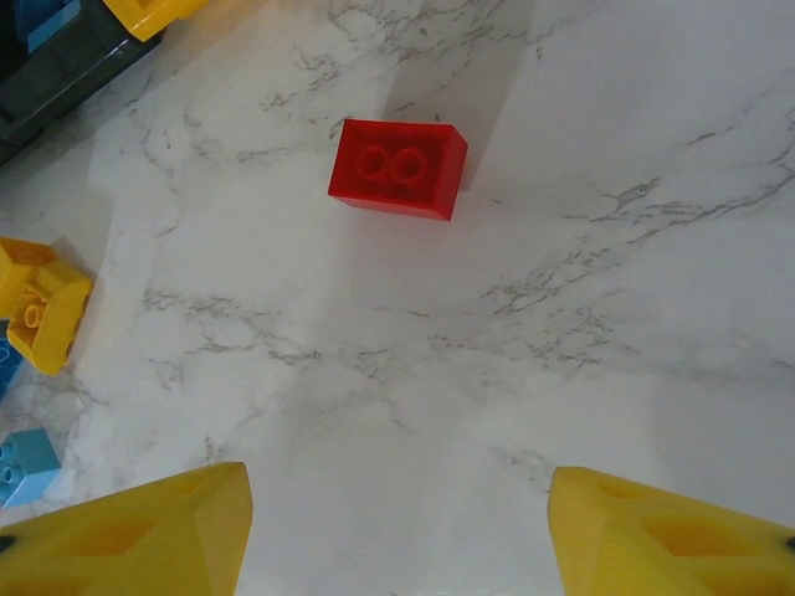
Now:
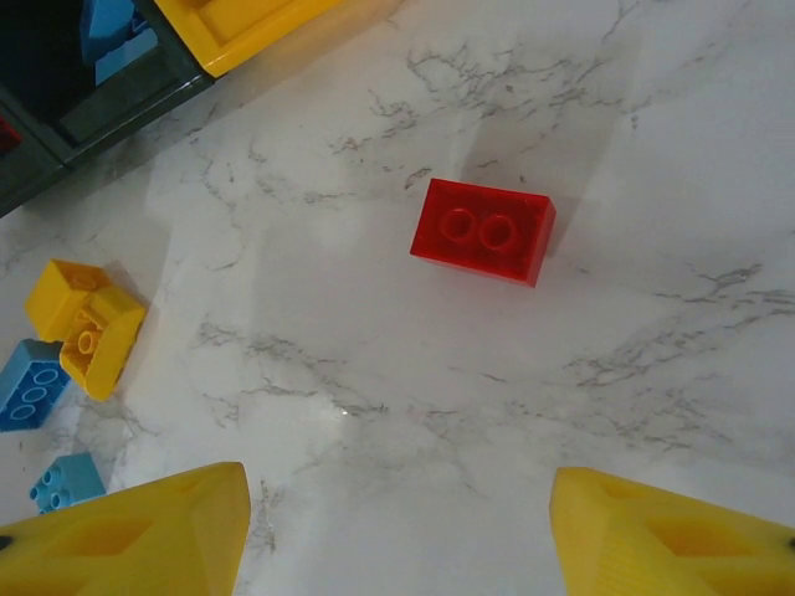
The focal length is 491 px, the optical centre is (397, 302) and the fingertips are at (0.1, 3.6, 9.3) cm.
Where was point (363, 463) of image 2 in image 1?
[299, 410]
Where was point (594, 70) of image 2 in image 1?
[501, 5]
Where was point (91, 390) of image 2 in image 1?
[39, 364]
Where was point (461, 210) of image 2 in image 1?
[374, 148]
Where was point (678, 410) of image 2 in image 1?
[588, 327]
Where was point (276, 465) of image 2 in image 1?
[219, 421]
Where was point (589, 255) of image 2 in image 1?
[501, 185]
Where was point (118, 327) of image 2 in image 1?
[64, 299]
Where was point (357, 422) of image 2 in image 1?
[292, 371]
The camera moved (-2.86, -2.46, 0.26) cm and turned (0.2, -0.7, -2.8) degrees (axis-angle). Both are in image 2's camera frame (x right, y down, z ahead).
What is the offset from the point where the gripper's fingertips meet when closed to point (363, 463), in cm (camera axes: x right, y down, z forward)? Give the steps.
Match in image 1: (299, 410)
Lens distortion: small
With the camera's turn undone = (299, 410) rotated by (-0.2, 0.7, 2.8) degrees = (300, 407)
Disparity in x = 300 - 363 = -63 px
Pixels from centre = 300 - 397 = -97 px
Depth = (focal length * move right - pixels from centre * move ahead) / disparity = (491 * (-2.86) - (-97) * 0.26) / (-63) = (-1404.26 - (-25.22)) / (-63) = -1379.04 / (-63) = 21.9 cm
Right of the camera = (x - centre x) * depth / focal length = (363 - 397) * 21.9 / 491 = -1.5 cm
Down from the camera = (y - centre y) * depth / focal length = (463 - 302) * 21.9 / 491 = 7.2 cm
Offset = (right, down, depth) - fingertips = (-1.5, 7.2, 21.9) - (0.1, 3.6, 9.3) = (-1.6, 3.6, 12.6) cm
Between the fingers? no
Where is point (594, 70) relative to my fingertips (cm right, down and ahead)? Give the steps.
Match in image 1: (501, 5)
Lens distortion: small
With the camera's turn undone = (501, 5) rotated by (-0.2, 0.7, 2.8) degrees = (521, 12)
Disparity in x = 521 - 594 = -73 px
Pixels from centre = 521 - 397 = 124 px
Depth = (focal length * move right - pixels from centre * move ahead) / disparity = (491 * (-2.86) - 124 * 0.26) / (-73) = (-1404.26 - 32.24) / (-73) = -1436.5 / (-73) = 19.7 cm
Right of the camera ~ 8.0 cm
Down from the camera ~ -9.4 cm
Offset = (right, down, depth) - fingertips = (8.0, -9.4, 19.7) - (0.1, 3.6, 9.3) = (7.9, -13.0, 10.4) cm
Between the fingers? no
